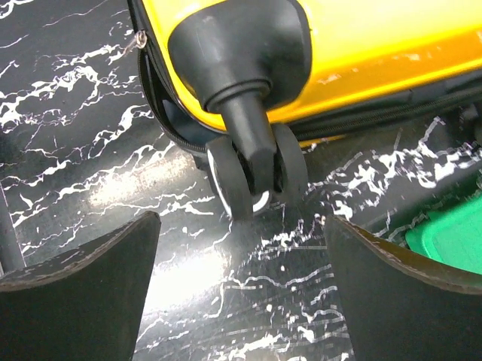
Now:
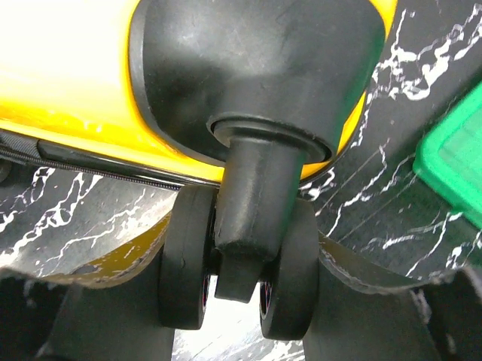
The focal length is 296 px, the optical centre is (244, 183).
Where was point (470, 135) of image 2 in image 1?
[450, 226]
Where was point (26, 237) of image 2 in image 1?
[74, 187]
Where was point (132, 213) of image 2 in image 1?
[179, 198]
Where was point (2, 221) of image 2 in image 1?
[54, 165]
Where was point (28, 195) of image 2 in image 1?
[85, 151]
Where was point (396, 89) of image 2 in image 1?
[413, 174]
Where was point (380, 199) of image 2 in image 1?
hidden
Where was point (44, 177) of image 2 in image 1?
[105, 140]
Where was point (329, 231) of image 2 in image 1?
hidden
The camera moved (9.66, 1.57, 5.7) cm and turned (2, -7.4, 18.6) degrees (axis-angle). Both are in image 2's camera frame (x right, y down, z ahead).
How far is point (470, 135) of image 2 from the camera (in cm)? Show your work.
In image 1: (450, 226)
Lens distortion: small
Corrected for the turn = (450, 226) rotated by (-2, 7.4, -18.6) degrees = (518, 159)
Disparity in x = 518 - 470 = 48 px
Pixels from centre = 518 - 244 = 274 px
Depth = (focal length · move right - pixels from centre · move ahead) / disparity = (296 · 9.66 - 274 · 5.7) / 48 = (2859.36 - 1561.8) / 48 = 1297.56 / 48 = 27.0 cm
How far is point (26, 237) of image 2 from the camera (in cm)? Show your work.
In image 1: (74, 187)
Lens distortion: small
Corrected for the turn = (74, 187) rotated by (-2, 7.4, -18.6) degrees = (131, 242)
Disparity in x = 131 - 26 = 105 px
Pixels from centre = 131 - 244 = -113 px
Depth = (focal length · move right - pixels from centre · move ahead) / disparity = (296 · 9.66 - (-113) · 5.7) / 105 = (2859.36 - (-644.1)) / 105 = 3503.46 / 105 = 33.4 cm
